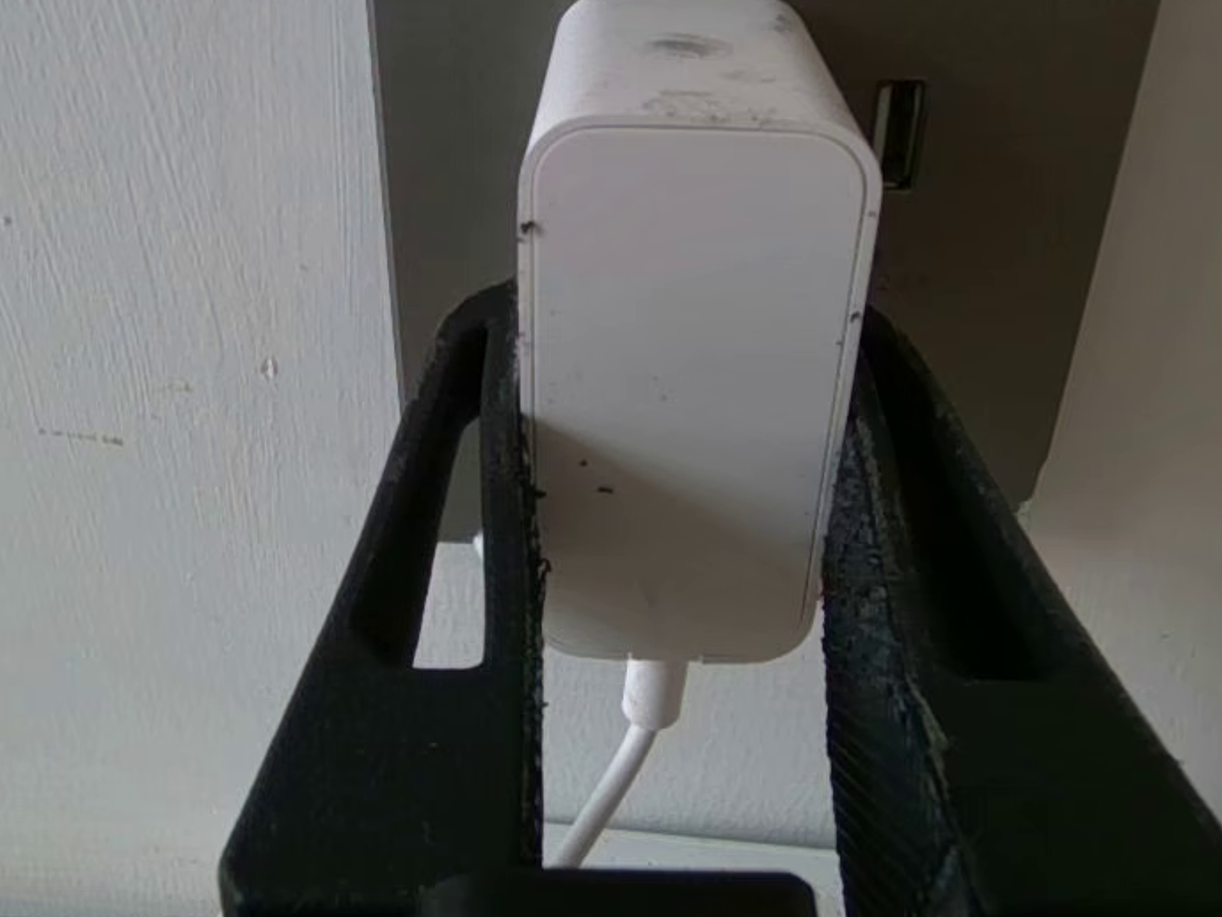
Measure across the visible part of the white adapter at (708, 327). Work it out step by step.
Actual size ≈ 2.9 cm
Edge pixels: (518, 324), (857, 330)
Size in pixels = √((857 − 518)² + (330 − 324)²) = 339 px
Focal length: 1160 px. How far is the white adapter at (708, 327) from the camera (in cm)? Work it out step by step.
Depth = focal length × actual size ÷ size in pixels = 1160 × 2.9 ÷ 339 = 9.9 cm
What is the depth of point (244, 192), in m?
0.153
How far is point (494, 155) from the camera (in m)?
0.139
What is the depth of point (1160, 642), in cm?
18.1
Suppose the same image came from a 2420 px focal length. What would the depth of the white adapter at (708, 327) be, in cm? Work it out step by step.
Depth = focal length × actual size ÷ size in pixels = 2420 × 2.9 ÷ 339 = 20.7 cm
